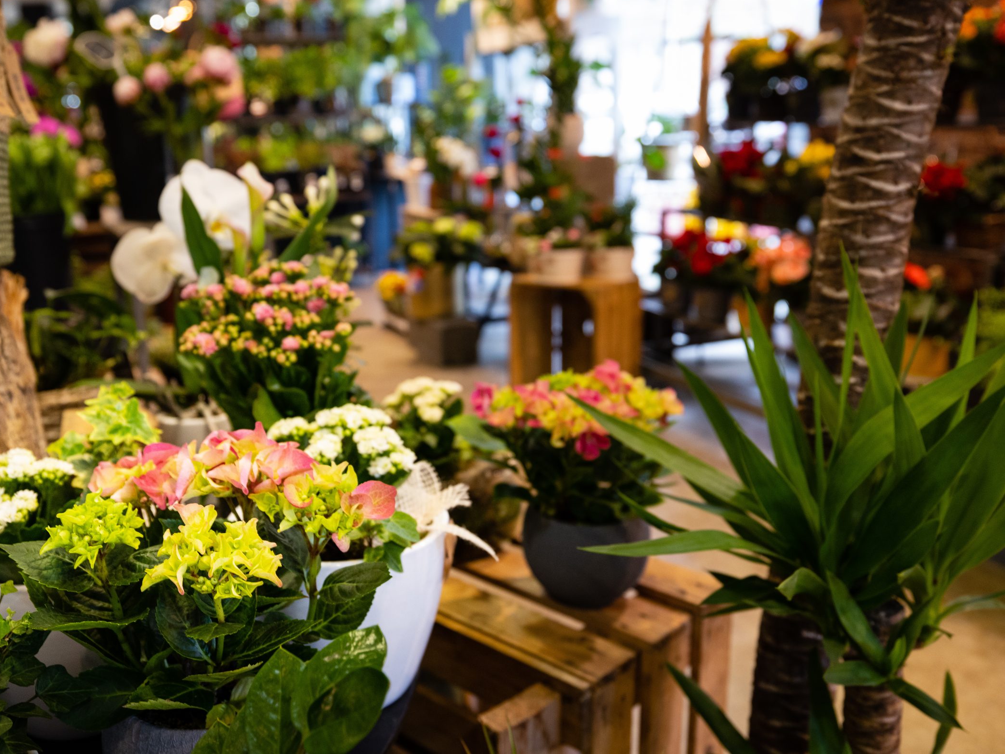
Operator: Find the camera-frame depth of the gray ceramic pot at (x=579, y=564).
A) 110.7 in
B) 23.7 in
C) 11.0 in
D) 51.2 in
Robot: D)
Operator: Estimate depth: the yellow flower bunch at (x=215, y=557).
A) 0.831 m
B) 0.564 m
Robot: A)
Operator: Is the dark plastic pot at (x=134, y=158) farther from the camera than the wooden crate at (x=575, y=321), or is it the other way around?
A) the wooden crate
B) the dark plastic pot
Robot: A)
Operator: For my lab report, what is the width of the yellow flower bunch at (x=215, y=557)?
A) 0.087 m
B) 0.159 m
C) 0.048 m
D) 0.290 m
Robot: A)
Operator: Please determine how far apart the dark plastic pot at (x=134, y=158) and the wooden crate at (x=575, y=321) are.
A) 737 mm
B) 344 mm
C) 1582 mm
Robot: C)
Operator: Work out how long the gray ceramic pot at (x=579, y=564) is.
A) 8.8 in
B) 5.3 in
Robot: B)
